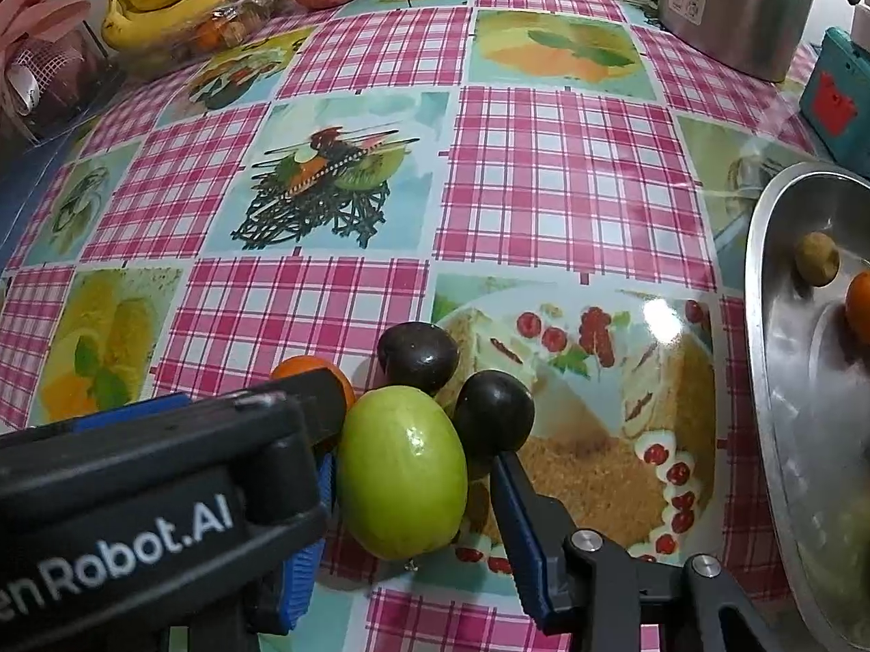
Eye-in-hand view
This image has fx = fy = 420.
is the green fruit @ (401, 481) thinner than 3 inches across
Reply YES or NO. YES
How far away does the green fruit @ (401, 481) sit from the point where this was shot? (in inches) 4.0 inches
